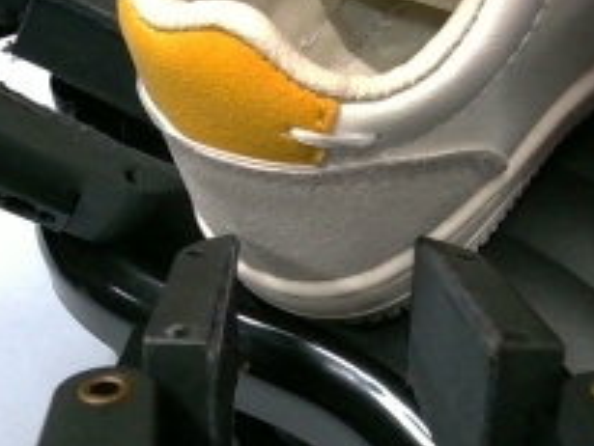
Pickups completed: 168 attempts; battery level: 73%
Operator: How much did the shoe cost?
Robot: Can't tell from the photo.
Operator: How much distance separates the camera from the spot at pixel (76, 291) (metres)? Roughly is fine. Use a full sentence.
Robot: The distance between the lens and the spot at pixel (76, 291) is 0.14 meters.
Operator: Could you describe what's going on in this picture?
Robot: Two dark gripper jaws are positioned near the heel of a pale shoe with a grey panel and a yellow-orange patch. Around and beneath the shoe are dark parts, including a glossy black curved bar, and a pale surface shows at the left edge.
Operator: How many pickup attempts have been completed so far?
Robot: 168 pickup attempts have been completed.
Operator: is the sneaker at pixel (404, 79) closer than 0.05 meters to the camera
True or false?
Robot: False
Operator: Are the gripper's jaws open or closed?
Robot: They're open.
